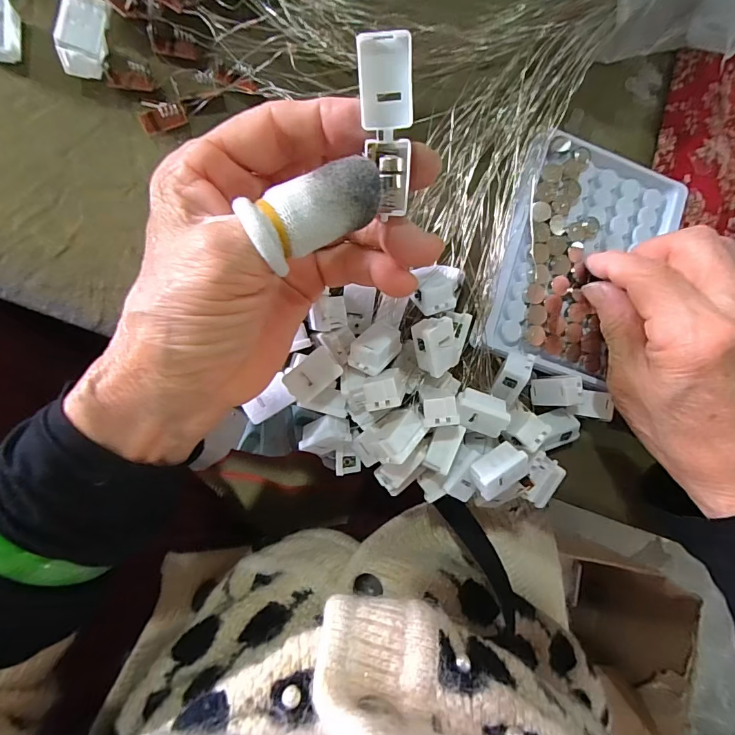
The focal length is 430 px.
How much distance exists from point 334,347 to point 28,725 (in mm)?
244

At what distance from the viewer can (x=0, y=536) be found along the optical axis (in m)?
0.165

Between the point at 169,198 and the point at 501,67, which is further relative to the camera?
the point at 501,67

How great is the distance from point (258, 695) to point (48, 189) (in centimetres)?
25.8

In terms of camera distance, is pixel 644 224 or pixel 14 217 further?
pixel 644 224

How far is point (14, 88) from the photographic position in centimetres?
21.3

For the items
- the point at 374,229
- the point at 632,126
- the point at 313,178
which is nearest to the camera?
the point at 313,178

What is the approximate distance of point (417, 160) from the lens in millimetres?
159

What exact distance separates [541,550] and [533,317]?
0.223 m

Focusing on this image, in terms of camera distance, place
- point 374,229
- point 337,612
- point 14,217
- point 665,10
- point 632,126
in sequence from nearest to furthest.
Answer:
point 374,229 < point 337,612 < point 14,217 < point 665,10 < point 632,126

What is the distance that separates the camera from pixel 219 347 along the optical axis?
14.3 centimetres

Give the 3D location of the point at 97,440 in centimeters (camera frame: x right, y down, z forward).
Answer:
(-10.2, 2.7, 16.2)

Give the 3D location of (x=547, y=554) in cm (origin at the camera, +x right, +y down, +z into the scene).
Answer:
(15.2, 15.9, 36.2)

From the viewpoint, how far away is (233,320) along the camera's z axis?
14.1 centimetres

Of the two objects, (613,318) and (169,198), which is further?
(613,318)

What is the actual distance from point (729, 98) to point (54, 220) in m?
0.405

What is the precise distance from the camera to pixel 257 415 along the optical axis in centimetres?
21.9

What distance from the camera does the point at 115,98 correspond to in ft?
0.722

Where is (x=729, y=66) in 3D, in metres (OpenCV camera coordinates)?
(0.229, -0.191, 0.271)

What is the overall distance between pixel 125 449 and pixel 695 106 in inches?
14.75

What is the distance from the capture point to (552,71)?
0.222 m

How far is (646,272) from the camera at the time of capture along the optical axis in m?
0.198

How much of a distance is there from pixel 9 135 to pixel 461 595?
0.361 meters
